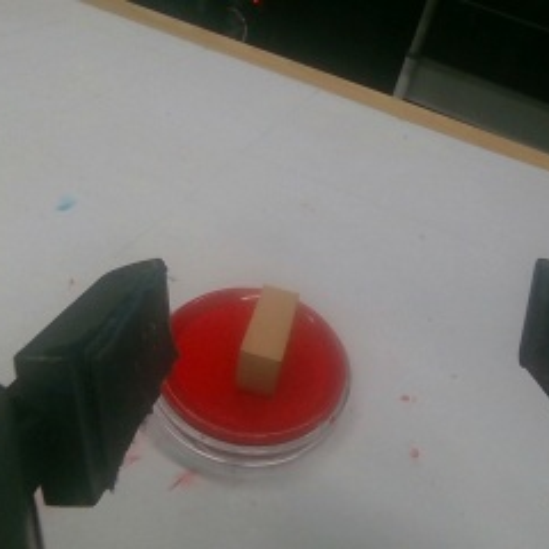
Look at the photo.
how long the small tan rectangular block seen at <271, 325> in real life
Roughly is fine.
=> ~4 cm.
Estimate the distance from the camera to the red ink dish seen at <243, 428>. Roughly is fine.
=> ~17 cm.
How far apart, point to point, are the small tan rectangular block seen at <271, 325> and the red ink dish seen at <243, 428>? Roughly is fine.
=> ~4 cm.
